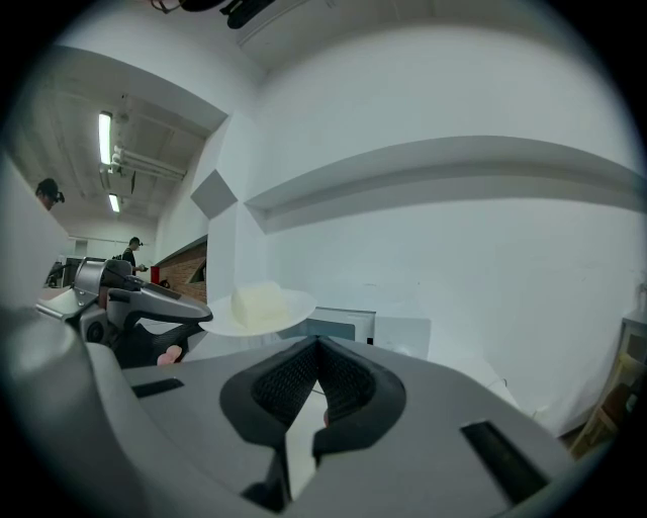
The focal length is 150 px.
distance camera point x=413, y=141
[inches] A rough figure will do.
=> 14 inches
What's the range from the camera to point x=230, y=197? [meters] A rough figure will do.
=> 0.72 meters
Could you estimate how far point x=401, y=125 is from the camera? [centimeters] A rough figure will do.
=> 38 centimeters
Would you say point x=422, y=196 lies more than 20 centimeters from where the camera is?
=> yes
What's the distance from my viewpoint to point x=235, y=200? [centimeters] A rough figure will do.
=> 73 centimeters
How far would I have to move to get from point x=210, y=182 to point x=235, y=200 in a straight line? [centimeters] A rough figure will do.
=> 18 centimeters
